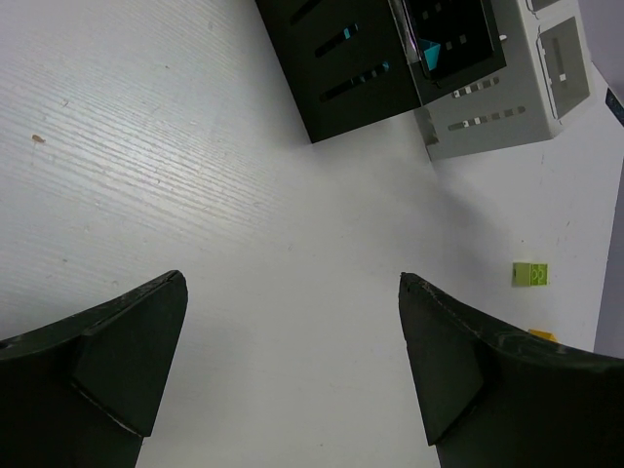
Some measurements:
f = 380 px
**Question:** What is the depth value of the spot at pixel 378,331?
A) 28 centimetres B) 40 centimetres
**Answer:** B)

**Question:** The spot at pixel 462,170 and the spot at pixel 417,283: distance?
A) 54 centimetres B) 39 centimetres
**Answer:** B)

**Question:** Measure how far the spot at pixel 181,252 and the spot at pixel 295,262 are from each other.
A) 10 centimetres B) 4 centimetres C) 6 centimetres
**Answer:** A)

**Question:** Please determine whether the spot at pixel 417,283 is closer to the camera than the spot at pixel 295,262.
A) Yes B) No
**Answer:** A)

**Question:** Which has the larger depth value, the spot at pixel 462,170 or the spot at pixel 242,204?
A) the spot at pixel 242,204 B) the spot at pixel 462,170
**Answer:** B)

